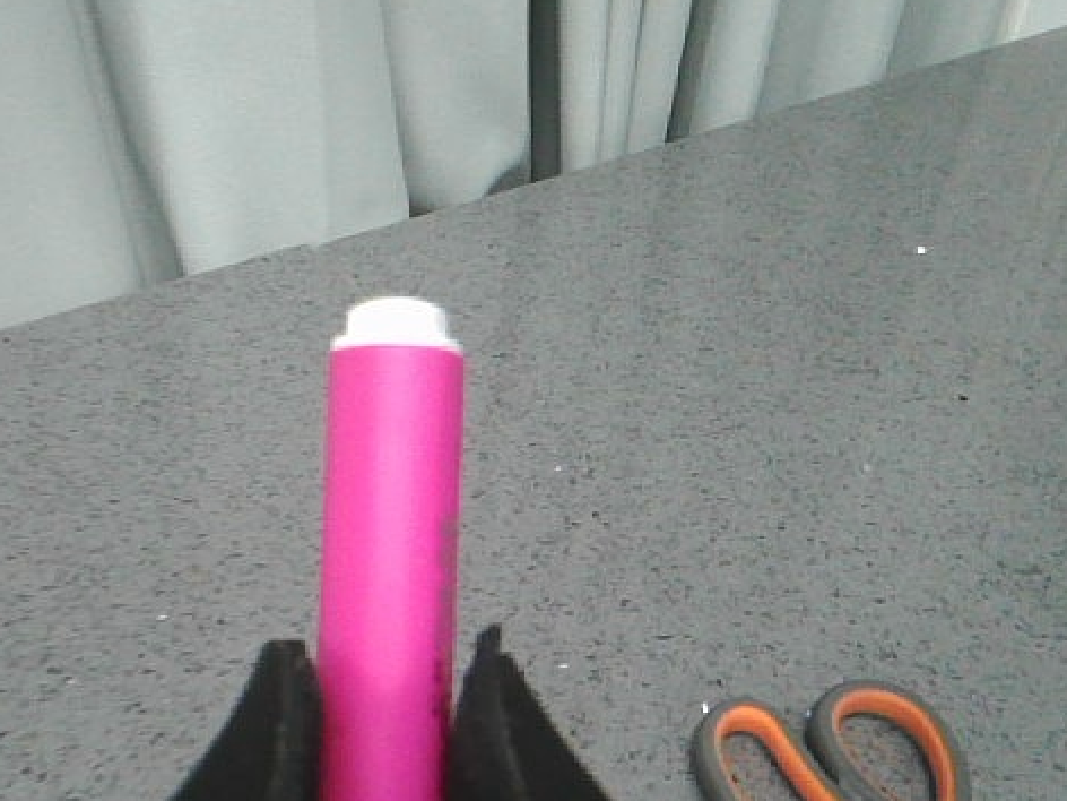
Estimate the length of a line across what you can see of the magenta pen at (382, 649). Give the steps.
Physical size ≈ 1.3 cm
Edge pixels: (318, 648), (451, 652)
Size in the image = √((451 − 318)² + (652 − 648)²) = 133 px
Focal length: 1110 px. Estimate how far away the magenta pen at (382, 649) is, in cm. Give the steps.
Depth = focal length × physical size / size in the image = 1110 × 1.3 / 133 = 10.8 cm
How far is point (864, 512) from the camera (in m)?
0.422
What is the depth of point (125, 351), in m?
0.493
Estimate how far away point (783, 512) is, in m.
0.422
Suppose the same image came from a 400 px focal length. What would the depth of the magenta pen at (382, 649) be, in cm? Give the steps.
Depth = focal length × physical size / size in the image = 400 × 1.3 / 133 = 3.9 cm
